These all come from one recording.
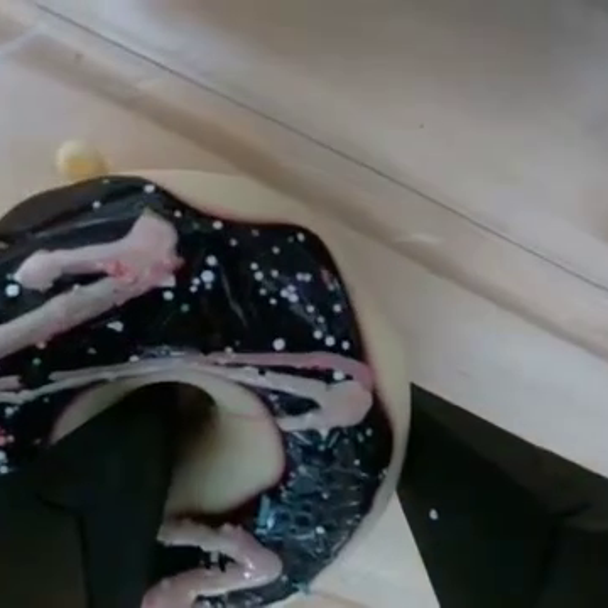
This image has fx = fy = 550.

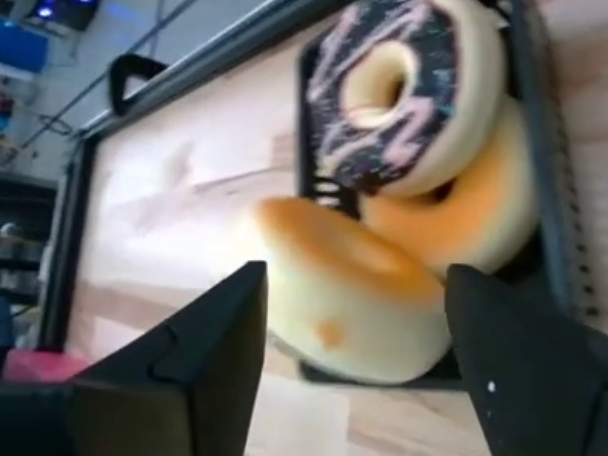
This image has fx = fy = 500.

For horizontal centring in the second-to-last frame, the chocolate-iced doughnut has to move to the right.
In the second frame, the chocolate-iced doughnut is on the right.
